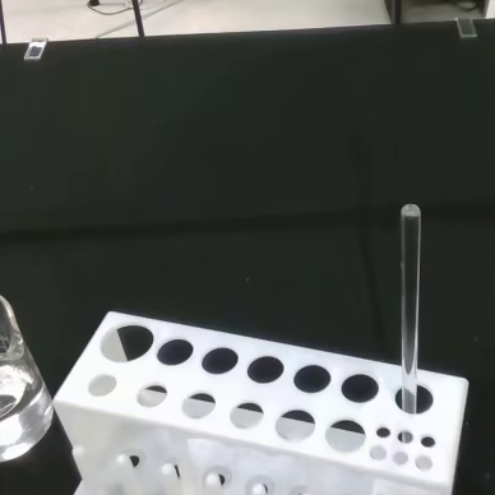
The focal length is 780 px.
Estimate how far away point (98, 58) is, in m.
0.885
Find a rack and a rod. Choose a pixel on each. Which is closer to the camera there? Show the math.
Rack: at (265, 428), depth ≈ 42.7 cm
Rod: at (410, 308), depth ≈ 35.8 cm
Compare the depths: 35.8 < 42.7
Closer: rod
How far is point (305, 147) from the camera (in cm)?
76.2
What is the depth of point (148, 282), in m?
0.631
